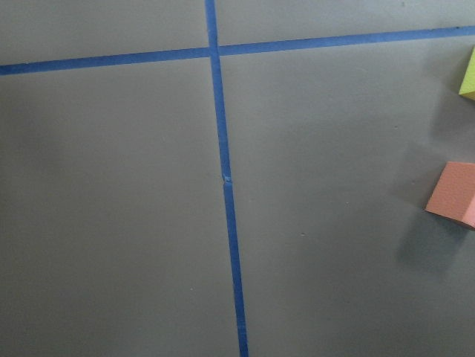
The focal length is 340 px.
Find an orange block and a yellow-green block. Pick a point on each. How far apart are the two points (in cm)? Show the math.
Orange block: at (453, 204), depth ≈ 35.0 cm
Yellow-green block: at (469, 74), depth ≈ 37.0 cm
Offset in the image plane ≈ 14.3 cm
Depth offset = 37.0 − 35.0 = 2.0 cm
Distance = √(offset in the image plane² + depth offset²) = √(14.3² + 2.0²) = 14.4 cm
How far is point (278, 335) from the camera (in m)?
0.395
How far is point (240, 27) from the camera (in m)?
0.362
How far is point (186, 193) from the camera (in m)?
0.375
